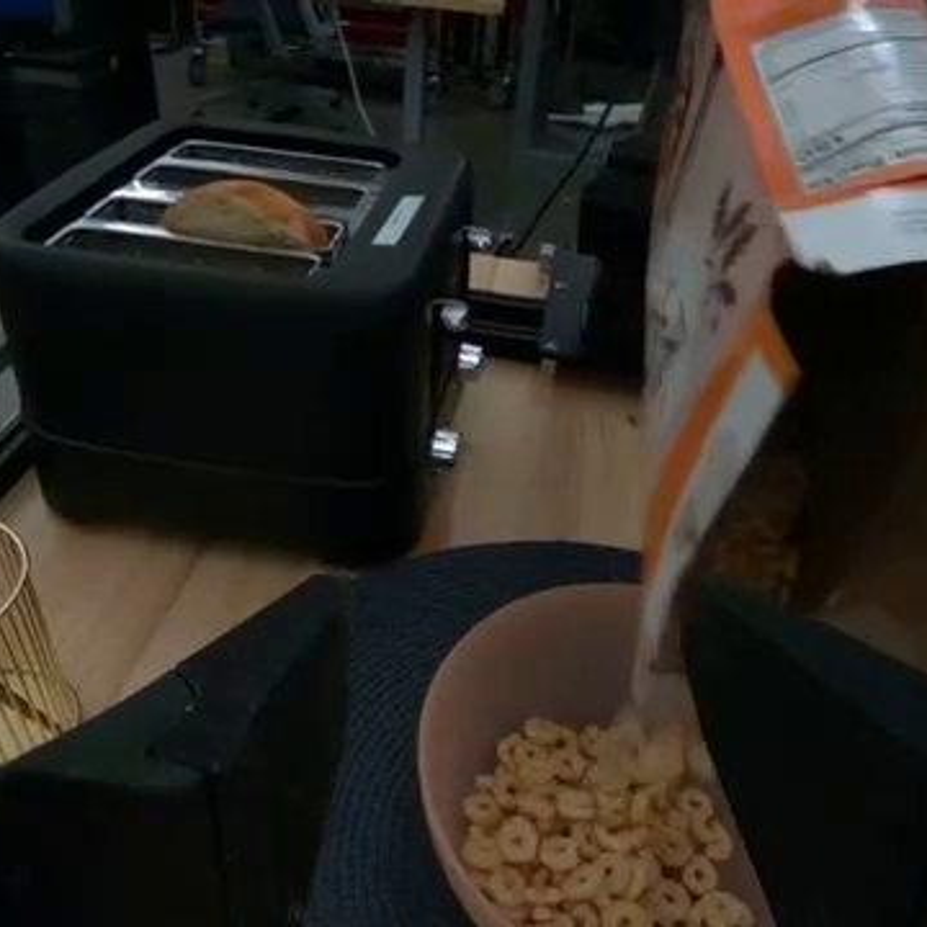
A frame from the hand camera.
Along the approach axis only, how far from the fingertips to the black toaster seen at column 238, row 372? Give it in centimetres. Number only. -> 29.9
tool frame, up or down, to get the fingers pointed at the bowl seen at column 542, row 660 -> down
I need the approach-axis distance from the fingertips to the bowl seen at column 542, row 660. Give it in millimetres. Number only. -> 226
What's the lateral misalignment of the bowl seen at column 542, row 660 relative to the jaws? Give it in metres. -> right: 0.026
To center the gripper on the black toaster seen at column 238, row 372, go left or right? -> left
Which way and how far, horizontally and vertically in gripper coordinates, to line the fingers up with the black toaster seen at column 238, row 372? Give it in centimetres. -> left: 11.8, down: 3.7
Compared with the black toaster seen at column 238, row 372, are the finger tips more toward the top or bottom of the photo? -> bottom
